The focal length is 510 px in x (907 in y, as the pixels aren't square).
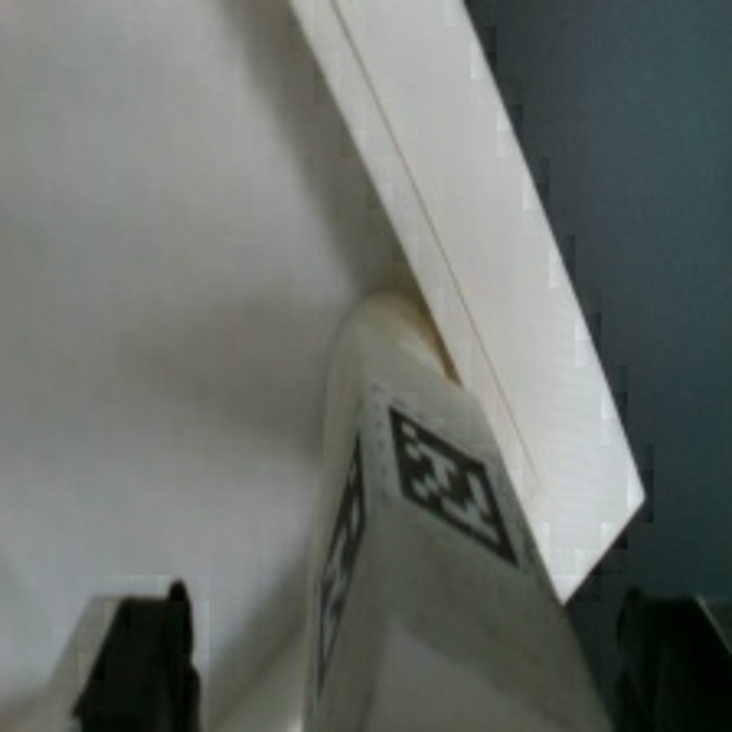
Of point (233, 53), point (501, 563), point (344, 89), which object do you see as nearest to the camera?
point (501, 563)

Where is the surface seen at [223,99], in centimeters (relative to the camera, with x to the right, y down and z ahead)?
(-3.7, -3.7, 12.9)

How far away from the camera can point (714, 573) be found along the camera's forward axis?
0.558ft

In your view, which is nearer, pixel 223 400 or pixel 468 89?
pixel 468 89

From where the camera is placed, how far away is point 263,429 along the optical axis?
0.146 m

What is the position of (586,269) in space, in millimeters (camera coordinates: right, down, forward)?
(62, -15, 148)

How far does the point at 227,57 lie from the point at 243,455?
6.1 centimetres

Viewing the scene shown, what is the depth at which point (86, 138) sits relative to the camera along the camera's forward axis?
0.129 meters

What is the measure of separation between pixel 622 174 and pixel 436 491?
0.339 ft

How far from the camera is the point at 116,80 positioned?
127 mm

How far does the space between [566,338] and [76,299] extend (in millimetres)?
124

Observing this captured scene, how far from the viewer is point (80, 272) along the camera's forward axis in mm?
134

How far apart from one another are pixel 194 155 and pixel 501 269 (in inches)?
3.06

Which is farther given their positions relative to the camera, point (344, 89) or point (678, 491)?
point (678, 491)

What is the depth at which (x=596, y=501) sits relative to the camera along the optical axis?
131 millimetres

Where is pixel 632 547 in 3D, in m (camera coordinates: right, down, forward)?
(0.084, 0.034, 0.166)

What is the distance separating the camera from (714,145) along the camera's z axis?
0.476ft

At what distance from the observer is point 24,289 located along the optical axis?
0.440 feet

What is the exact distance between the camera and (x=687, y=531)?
0.547 ft

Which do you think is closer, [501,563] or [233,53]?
[501,563]

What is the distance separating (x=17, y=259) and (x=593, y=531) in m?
0.152

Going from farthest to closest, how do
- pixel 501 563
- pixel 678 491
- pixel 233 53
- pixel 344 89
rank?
1. pixel 678 491
2. pixel 233 53
3. pixel 344 89
4. pixel 501 563

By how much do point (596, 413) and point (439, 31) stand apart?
64 millimetres
